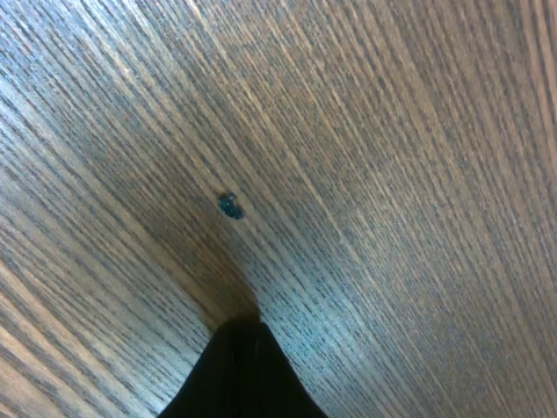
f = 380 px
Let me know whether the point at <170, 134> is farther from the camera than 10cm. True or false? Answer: false
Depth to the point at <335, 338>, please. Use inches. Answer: 4.1
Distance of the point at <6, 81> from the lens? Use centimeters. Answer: 6.5
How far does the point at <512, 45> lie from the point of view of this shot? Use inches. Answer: 3.4
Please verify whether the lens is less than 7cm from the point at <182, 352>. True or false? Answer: false
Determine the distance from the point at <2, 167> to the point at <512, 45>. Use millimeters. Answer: 110
